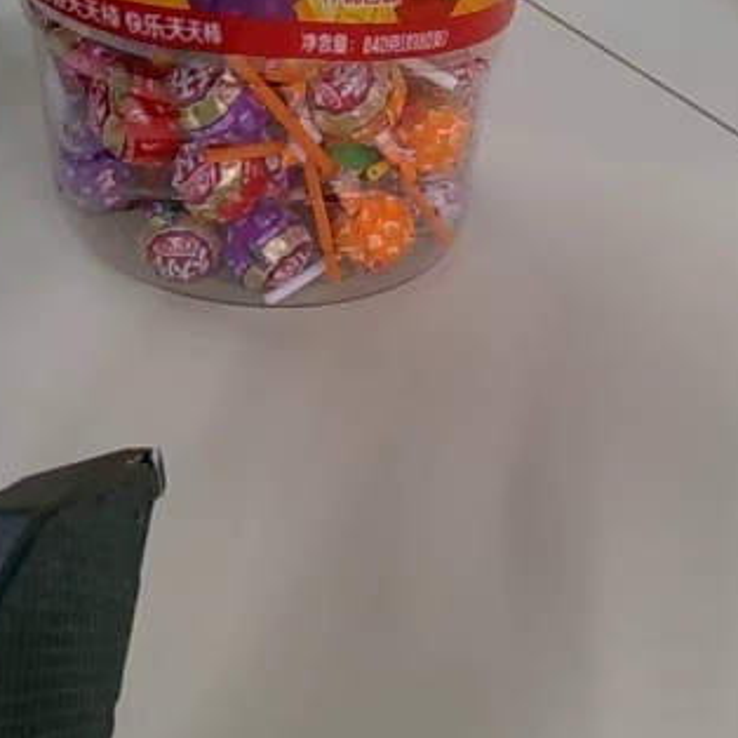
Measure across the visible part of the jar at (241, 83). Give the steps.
Actual size ≈ 11.2 cm
Edge pixels: (43, 83), (485, 83)
Apparent size = 485 − 43 = 442 px
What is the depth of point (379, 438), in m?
0.227
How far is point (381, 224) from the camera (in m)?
0.247
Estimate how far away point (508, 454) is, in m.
0.227
